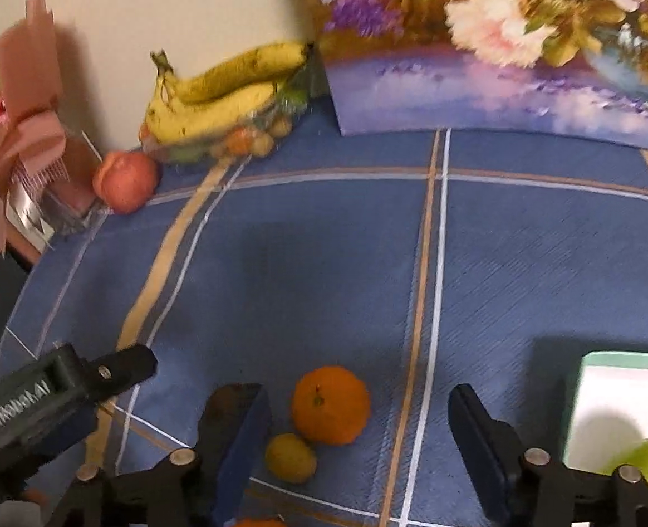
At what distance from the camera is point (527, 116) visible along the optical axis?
0.771ft

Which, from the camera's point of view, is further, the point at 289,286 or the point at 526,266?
the point at 289,286

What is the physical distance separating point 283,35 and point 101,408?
40.7cm

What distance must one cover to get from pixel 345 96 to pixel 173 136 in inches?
7.24

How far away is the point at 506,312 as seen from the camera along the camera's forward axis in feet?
0.54

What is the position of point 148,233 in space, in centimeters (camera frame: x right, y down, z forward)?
(-18.7, -3.5, 32.8)

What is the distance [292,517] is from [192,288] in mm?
180

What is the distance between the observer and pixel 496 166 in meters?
0.23

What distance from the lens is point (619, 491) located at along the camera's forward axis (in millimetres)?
43

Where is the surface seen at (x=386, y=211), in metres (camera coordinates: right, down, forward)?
(0.043, -0.037, 0.233)

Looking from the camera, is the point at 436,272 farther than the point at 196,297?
No

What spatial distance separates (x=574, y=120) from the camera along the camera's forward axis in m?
0.22

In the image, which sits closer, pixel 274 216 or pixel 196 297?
pixel 196 297

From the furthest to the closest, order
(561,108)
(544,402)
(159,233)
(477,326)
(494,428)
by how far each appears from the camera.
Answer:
(159,233) → (561,108) → (477,326) → (544,402) → (494,428)

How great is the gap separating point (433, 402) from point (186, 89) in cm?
38.7

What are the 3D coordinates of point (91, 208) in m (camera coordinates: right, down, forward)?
(-0.352, -0.093, 0.425)

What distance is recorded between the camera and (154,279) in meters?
0.28

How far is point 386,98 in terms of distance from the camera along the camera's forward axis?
0.898 feet

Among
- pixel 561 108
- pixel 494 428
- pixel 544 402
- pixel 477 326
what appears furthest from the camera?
pixel 561 108

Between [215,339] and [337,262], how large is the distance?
0.316 ft

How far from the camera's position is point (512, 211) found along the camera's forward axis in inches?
7.88

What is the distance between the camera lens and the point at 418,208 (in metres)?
0.23

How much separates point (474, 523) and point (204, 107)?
1.332 ft
